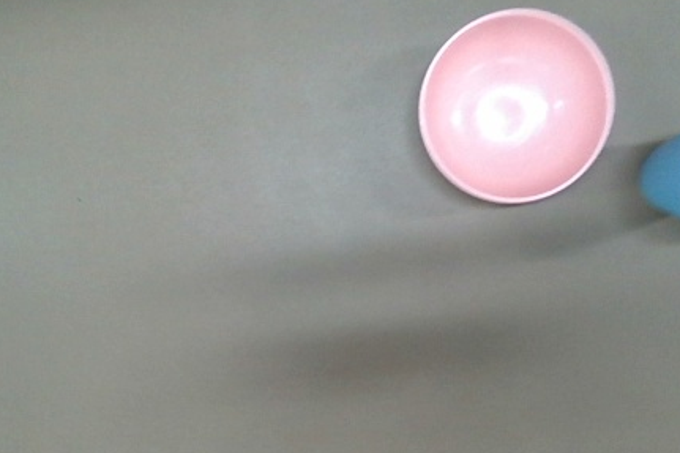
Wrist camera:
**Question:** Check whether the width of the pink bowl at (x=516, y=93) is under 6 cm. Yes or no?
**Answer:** No

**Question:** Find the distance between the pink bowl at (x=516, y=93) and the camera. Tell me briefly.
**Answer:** 47.8 cm or so.

